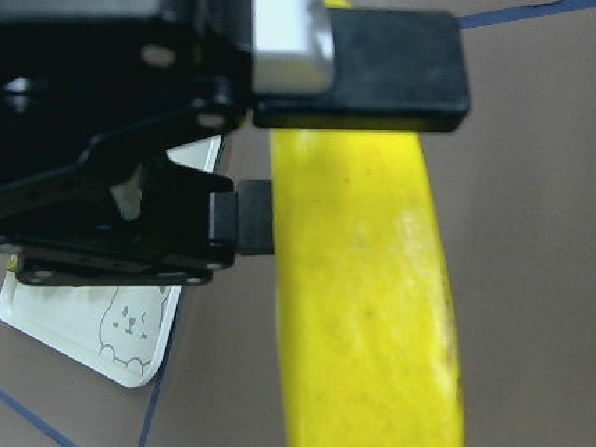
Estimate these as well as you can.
Prompt: what is distance of the spot at pixel <435, 172> to the camera
Use inches. A rough figure will do.
Response: Depth: 16 in.

Prompt: Measure the straight-line distance from the spot at pixel <435, 172> to the spot at pixel <49, 6>. Use inches. A rough figure will do.
Response: It comes to 14 in.

Prompt: Judging from the image, how far is the spot at pixel <321, 251> from the spot at pixel <70, 332>, in inches? A rough figure will do.
Response: Straight line: 25 in.

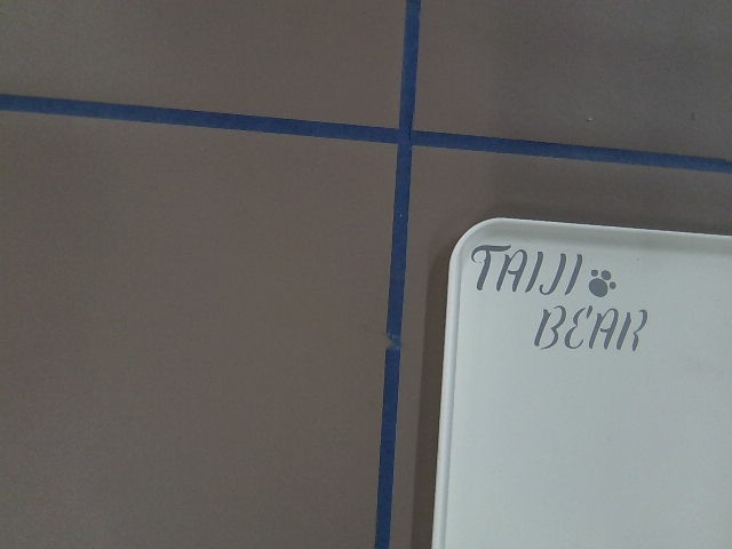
Prompt: what is distance of the spot at pixel <655, 192> to the camera
Use inches. A rough figure will do.
Response: Depth: 15 in.

Prompt: Measure the straight-line distance from the spot at pixel <496, 268> to the spot at pixel <655, 192>. Use inches. A rough figure will do.
Response: It comes to 5 in.

Prompt: Judging from the image, how far is the spot at pixel <33, 128> from the spot at pixel <262, 418>, in inches? A rough figure will do.
Response: Straight line: 9 in.

